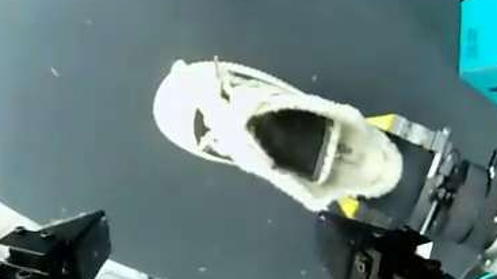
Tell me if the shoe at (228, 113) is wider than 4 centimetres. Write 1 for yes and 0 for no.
1
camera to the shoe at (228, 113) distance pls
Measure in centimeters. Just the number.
23.1
